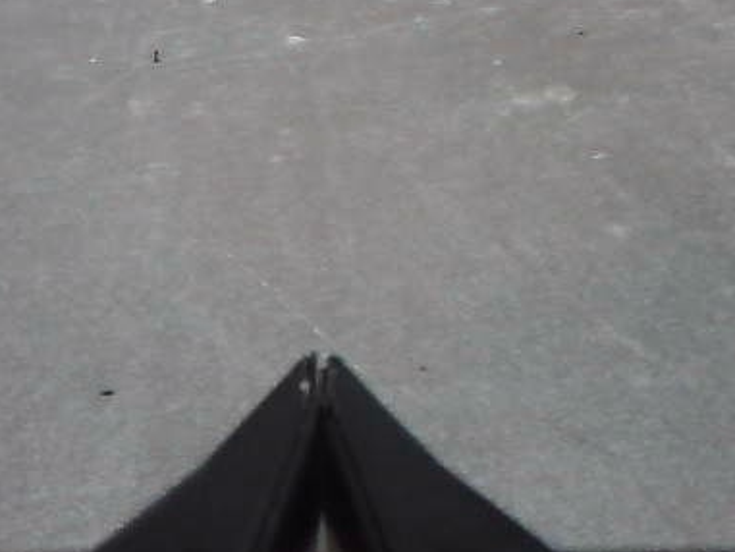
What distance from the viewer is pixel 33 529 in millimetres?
235

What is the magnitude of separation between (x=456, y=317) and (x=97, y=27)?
0.991 ft

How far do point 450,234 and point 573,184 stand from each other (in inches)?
2.53

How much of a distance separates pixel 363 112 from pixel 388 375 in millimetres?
170

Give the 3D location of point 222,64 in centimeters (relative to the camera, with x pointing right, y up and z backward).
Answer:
(-7.6, 11.1, -44.9)

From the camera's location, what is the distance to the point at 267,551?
0.09 m

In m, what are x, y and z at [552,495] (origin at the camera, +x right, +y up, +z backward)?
(0.050, -0.059, -0.247)

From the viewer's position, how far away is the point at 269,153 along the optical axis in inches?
15.05

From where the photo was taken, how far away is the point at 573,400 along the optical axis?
0.27 m

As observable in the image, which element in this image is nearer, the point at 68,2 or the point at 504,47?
the point at 504,47

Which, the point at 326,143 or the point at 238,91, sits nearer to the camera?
the point at 326,143

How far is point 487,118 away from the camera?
40.7cm

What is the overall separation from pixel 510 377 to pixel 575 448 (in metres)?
0.03

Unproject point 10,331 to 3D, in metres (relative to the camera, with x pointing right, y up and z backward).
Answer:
(-0.121, -0.019, -0.293)

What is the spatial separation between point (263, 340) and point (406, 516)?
8.16 inches

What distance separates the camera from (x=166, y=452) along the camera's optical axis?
0.26 m

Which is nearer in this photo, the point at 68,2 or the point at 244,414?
the point at 244,414

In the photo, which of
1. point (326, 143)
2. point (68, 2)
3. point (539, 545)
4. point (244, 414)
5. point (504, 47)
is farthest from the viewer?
point (68, 2)

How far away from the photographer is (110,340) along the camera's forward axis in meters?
0.29

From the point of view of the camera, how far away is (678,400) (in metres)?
0.28

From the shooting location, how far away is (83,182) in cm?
36.3

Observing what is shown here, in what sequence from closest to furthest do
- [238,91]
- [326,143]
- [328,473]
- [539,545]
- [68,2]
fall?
[539,545] < [328,473] < [326,143] < [238,91] < [68,2]

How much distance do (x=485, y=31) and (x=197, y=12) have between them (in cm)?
16.7
